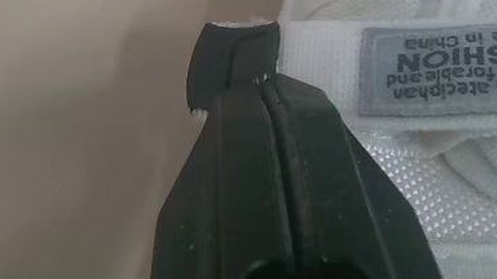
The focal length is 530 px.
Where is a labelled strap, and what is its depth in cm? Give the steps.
Position in the image: (485, 69)
Edge pixels: (461, 21), (468, 129)
Apparent size = √((468 − 461)² + (129 − 21)²) = 108 px
Physical size ≈ 1.8 cm
Distance from the camera = focal length × physical size ÷ apparent size = 530 × 1.8 ÷ 108 = 8.8 cm
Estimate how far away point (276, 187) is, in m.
0.062
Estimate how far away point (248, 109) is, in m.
0.075
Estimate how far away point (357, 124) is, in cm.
8.9
